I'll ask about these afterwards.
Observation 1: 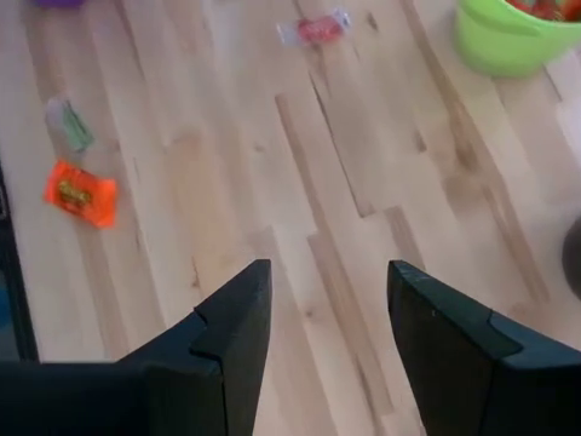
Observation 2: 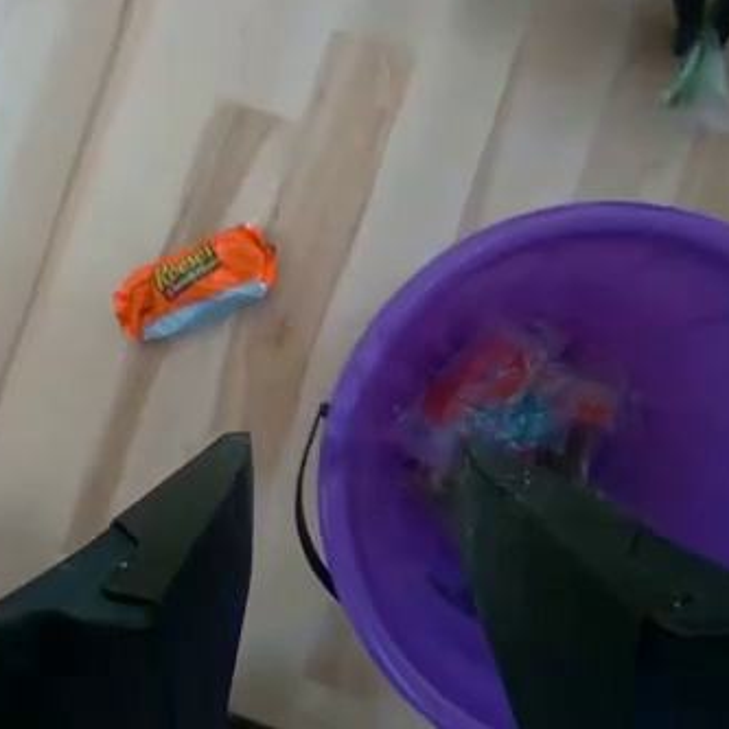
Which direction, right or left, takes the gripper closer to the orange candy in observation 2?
left
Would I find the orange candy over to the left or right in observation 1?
left
